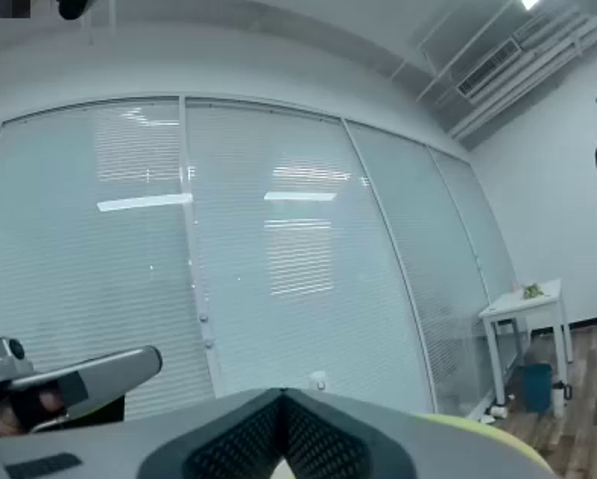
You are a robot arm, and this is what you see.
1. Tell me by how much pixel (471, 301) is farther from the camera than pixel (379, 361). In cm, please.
46.6 centimetres.
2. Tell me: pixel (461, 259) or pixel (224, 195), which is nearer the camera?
Pixel (224, 195).
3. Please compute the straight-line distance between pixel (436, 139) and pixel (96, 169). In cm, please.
291.7 centimetres.
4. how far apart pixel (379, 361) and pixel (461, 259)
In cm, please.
112.4 centimetres.
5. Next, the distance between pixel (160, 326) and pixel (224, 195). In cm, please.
60.2 centimetres.
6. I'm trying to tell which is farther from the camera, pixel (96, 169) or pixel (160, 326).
Pixel (96, 169).
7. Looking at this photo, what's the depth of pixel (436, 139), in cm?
229.5 centimetres.
